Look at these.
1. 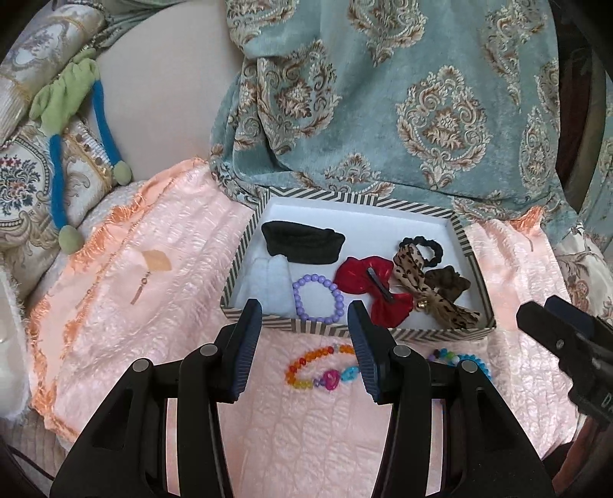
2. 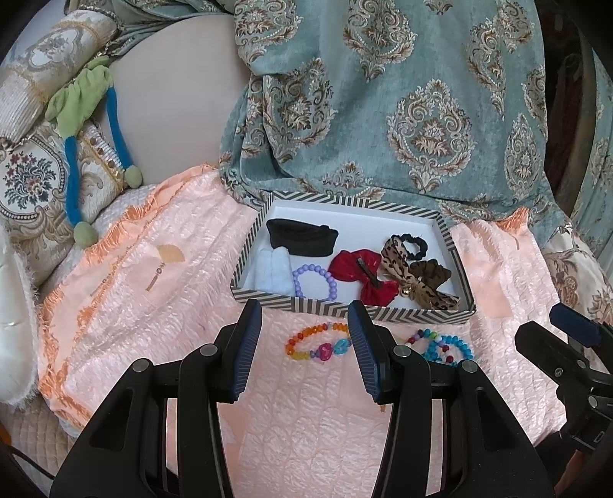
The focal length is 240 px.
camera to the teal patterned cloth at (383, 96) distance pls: About 40.4 cm.
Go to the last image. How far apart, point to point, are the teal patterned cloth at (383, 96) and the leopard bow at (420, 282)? About 38.6 cm.
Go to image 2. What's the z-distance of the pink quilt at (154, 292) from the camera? About 31.0 cm.
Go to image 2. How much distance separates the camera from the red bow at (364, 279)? About 31.7 cm.
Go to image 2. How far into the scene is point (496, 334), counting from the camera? About 24.9 cm.
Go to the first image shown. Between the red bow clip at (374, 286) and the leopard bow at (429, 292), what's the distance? About 7.4 cm.
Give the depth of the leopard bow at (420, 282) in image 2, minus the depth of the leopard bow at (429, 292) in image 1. 4.0 cm.
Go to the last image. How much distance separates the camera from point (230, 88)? About 45.1 cm.
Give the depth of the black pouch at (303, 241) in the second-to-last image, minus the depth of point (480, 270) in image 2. -5.1 cm.
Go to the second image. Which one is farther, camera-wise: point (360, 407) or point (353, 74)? Point (353, 74).
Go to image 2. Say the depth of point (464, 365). About 6.2 cm.
